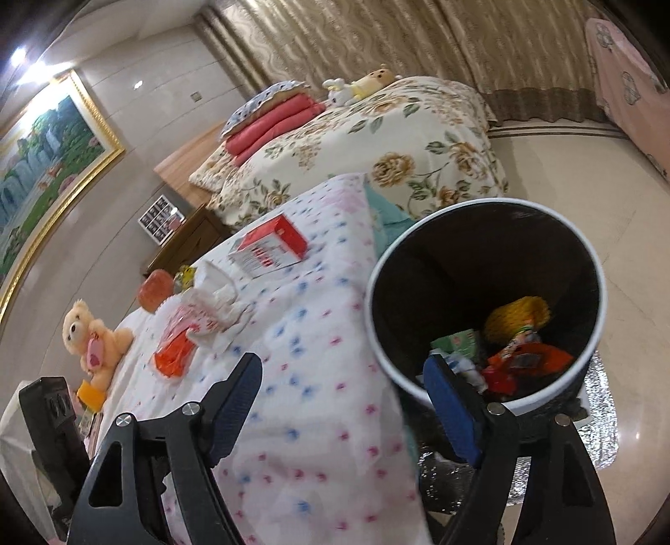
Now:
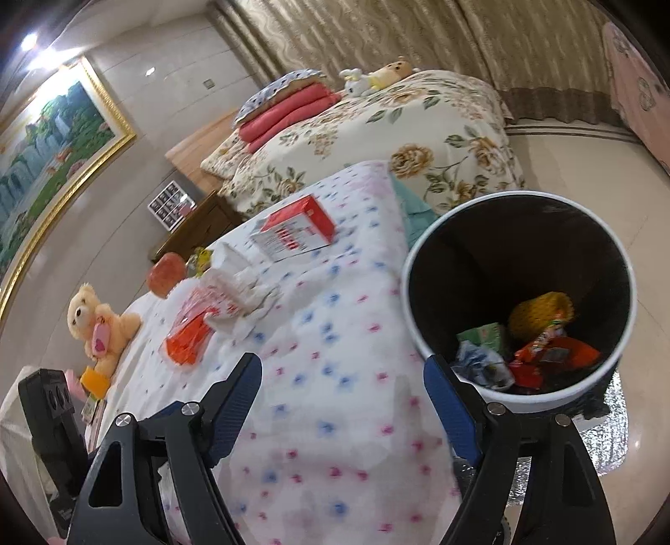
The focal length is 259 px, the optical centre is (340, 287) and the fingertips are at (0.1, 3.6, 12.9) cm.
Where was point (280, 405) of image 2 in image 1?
[253, 413]
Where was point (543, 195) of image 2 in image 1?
[510, 201]
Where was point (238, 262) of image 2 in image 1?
[218, 279]
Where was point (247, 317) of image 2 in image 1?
[226, 333]
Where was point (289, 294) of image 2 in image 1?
[263, 309]
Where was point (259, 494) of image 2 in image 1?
[237, 494]
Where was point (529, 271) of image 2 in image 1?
[502, 276]
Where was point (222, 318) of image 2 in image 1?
[202, 334]
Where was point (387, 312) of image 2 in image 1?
[348, 326]
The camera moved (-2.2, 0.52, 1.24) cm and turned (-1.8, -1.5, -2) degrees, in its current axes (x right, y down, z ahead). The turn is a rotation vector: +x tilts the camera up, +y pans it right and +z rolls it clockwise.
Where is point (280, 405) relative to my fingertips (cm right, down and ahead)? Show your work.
Same point in image 1: (253, 413)
Lens distortion: too large to triangulate
Estimated depth ≈ 16.1 cm
Right of the camera ≈ -4.1 cm
Down from the camera ≈ 8.1 cm
Offset = (right, down, depth) − fingertips = (-4.1, 8.1, 16.1) − (0.1, 3.6, 12.9) = (-4.2, 4.5, 3.2) cm
Between the fingers? no
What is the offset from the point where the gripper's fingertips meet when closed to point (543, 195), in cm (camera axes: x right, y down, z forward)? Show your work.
Same point in image 1: (510, 201)
Lens distortion: too large to triangulate
Estimated depth ≈ 17.8 cm
Right of the camera ≈ 19.4 cm
Down from the camera ≈ -8.8 cm
Offset = (right, down, depth) − fingertips = (19.4, -8.8, 17.8) − (0.1, 3.6, 12.9) = (19.3, -12.4, 4.9) cm
Between the fingers? no
